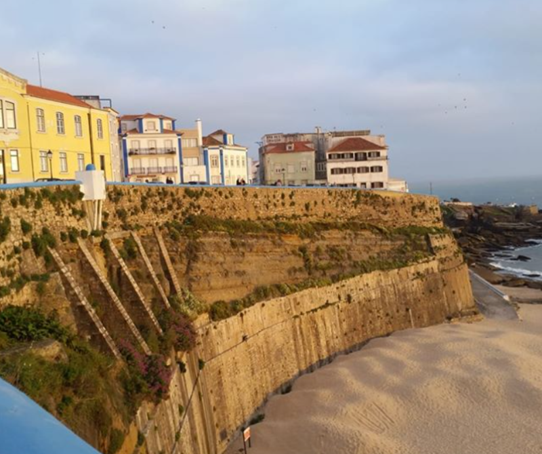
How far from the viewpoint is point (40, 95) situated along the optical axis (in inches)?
1012

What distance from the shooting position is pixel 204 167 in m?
52.6

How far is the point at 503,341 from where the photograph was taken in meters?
29.9

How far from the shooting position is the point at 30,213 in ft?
55.5

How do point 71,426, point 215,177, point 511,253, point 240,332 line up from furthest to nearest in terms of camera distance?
point 511,253 > point 215,177 > point 240,332 > point 71,426

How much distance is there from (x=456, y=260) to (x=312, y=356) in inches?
633

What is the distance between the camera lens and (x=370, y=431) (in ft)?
68.7

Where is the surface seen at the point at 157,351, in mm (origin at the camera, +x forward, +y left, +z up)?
(17938, 3530, -3867)

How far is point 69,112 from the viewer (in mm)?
27781

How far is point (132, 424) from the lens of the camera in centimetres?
1351

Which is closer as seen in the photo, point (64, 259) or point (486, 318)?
point (64, 259)

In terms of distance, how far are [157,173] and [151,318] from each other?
94.9 feet

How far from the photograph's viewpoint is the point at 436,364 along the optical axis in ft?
87.4

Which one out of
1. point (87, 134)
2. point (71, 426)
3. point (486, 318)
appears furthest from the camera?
point (486, 318)

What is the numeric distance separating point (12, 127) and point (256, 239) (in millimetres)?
11669

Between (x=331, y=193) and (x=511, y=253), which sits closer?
(x=331, y=193)

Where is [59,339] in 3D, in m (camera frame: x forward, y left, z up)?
(14.09, 5.15, -2.74)

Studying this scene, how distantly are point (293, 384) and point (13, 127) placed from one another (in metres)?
16.3

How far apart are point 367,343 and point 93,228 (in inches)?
663

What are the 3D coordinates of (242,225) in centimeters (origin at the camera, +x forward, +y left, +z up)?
(2739, 137, 8)

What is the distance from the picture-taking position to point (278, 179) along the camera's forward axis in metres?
62.5

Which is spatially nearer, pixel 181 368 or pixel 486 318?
pixel 181 368

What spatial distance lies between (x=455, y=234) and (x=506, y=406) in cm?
5462
